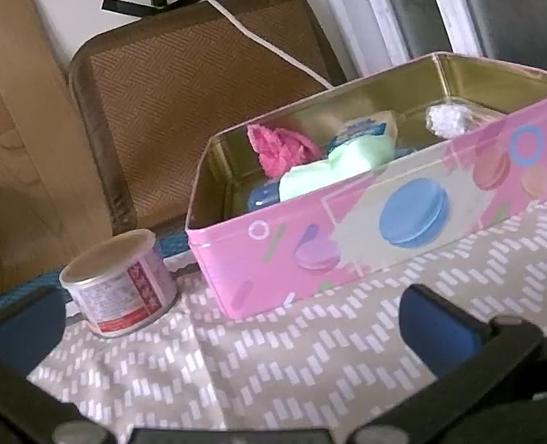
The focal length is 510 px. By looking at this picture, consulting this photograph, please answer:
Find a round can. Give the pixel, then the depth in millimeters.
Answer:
(120, 289), 347 millimeters

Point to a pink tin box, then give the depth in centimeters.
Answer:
(381,234), 30.7 centimeters

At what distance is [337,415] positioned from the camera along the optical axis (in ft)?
0.73

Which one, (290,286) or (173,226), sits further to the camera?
(173,226)

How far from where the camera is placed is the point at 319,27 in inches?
26.43

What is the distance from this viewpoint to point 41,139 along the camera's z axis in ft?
1.98

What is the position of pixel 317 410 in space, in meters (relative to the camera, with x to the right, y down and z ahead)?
(0.021, 0.089, 0.228)

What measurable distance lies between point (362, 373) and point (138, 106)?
1.596ft

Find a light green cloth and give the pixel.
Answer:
(333, 166)

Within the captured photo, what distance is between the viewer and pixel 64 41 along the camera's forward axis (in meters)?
0.59

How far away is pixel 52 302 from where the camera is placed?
0.12 m

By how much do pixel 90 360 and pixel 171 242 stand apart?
200 millimetres

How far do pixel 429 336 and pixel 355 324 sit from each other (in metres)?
0.16

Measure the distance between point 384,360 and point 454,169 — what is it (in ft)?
0.41

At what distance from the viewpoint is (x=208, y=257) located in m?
0.31

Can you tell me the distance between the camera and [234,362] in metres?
0.28

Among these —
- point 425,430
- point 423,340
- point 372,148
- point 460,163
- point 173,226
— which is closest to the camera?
point 425,430

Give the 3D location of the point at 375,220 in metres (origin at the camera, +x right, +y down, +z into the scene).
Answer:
(0.062, 0.000, 0.303)

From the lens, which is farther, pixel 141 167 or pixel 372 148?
pixel 141 167

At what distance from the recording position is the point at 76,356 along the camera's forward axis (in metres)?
0.35
